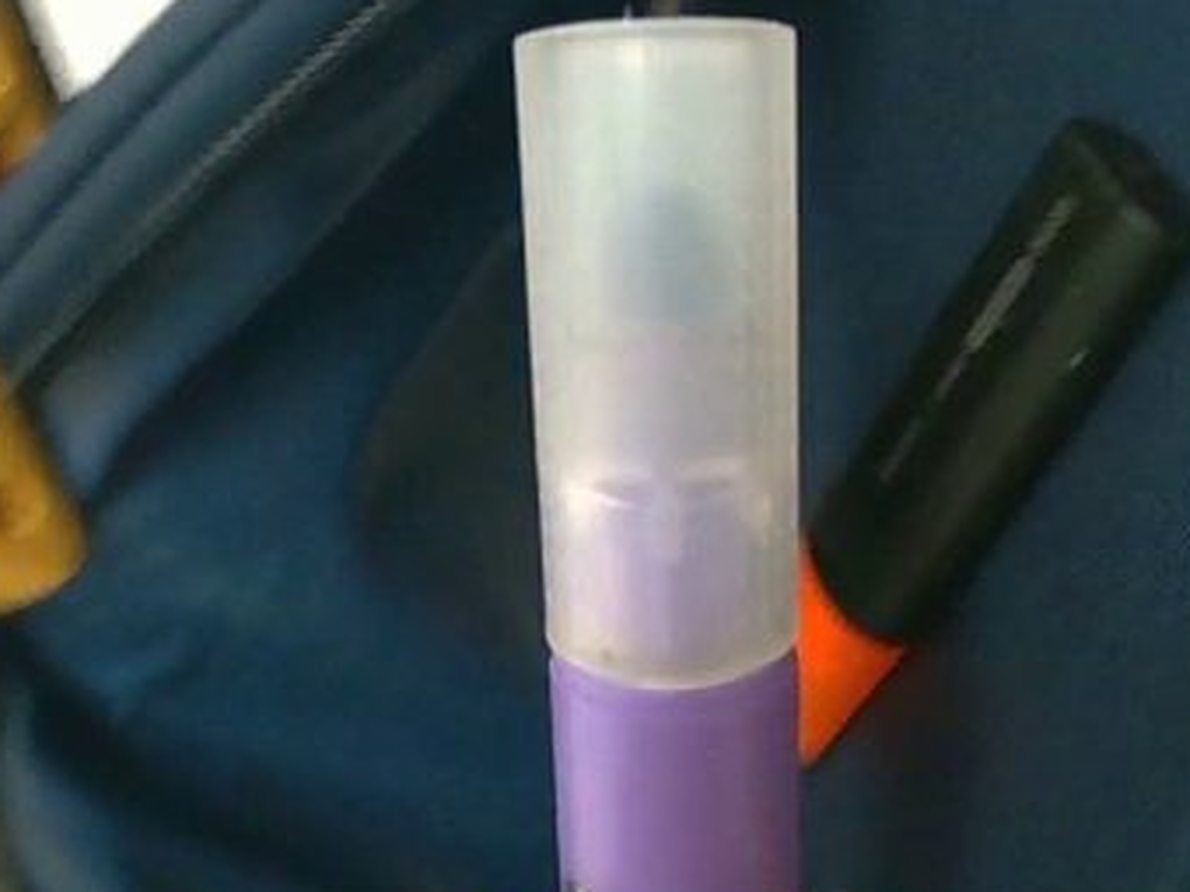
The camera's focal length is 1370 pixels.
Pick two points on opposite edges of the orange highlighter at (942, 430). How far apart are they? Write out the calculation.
Physical size ~ 2.1 cm
Opposite edges: (891, 396), (1027, 489)
Size in the image = sqrt((1027 - 891)**2 + (489 - 396)**2) = 165 px
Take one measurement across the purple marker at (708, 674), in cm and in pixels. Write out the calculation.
Physical size ~ 1.4 cm
Opposite edges: (556, 678), (794, 673)
Size in the image = sqrt((794 - 556)**2 + (678 - 673)**2) = 238 px
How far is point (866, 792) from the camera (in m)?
0.200
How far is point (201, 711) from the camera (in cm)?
16.6
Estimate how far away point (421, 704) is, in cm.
18.4
